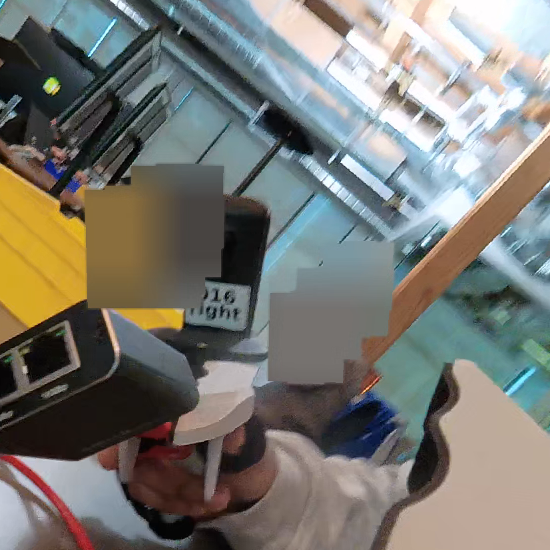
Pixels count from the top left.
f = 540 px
The z-distance from the camera to pixel <54, 276> is 49.9cm.
In this photo, of pixel <433, 545> and pixel <306, 471>, the more distant one is pixel <306, 471>.
distance from pixel <537, 447> to pixel <433, 545> is roughly 3.3cm
Measured from the camera, pixel <40, 353> is 12.4cm away.
The segment joining pixel <294, 137> and pixel <54, 276> has a length of 317.1cm.
Along the camera's viewing axis, pixel <79, 349> is 12.5cm out.
Of pixel <537, 447> and pixel <294, 137>, the one farther from the camera is pixel <294, 137>.
